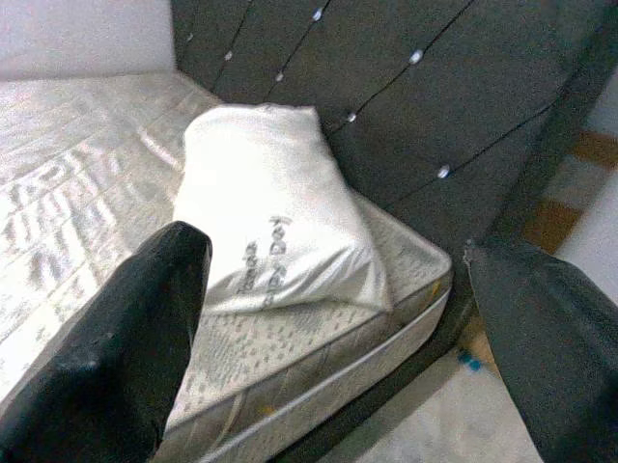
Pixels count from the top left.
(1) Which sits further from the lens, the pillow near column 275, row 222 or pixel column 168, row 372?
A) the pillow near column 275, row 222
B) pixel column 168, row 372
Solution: A)
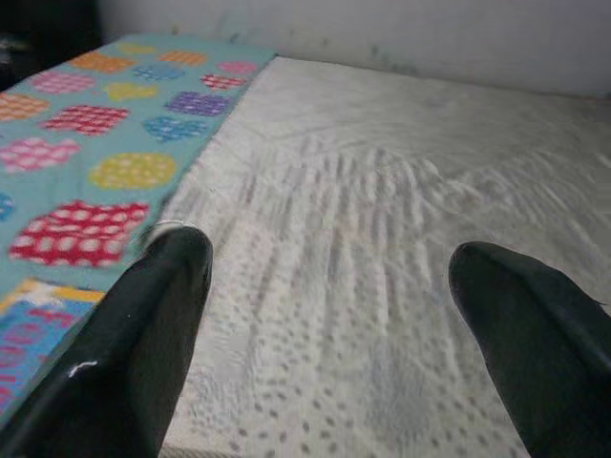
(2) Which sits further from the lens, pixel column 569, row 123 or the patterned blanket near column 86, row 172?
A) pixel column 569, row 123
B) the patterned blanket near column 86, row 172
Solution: A)
